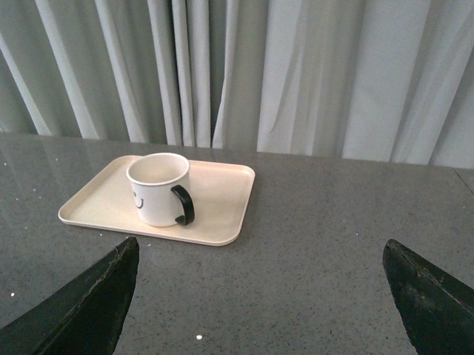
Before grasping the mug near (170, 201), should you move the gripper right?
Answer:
No.
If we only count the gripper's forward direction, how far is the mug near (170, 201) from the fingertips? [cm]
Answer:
Approx. 28.8 cm.
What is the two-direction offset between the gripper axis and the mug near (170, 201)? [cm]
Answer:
Left: 10.8 cm and down: 17.6 cm.
